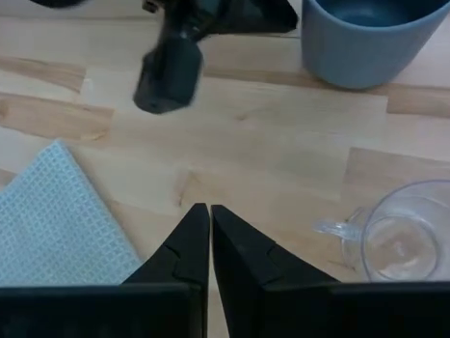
Q: From the camera's viewpoint, is the grey cloth at (43, 238) to the left of the gripper?
A: Yes
B: No
A: A: Yes
Q: As seen in the frame, on which horizontal side of the fingertips is the blue-grey handled mug?
A: right
B: left
A: A: right
Q: In the picture, does the path from the blue-grey handled mug to the grey cloth at (43, 238) go down or up?
A: up
B: down
A: B: down
Q: To be at the blue-grey handled mug, must the grey cloth at (43, 238) go farther from the camera or closer to it?
A: farther
B: closer
A: B: closer
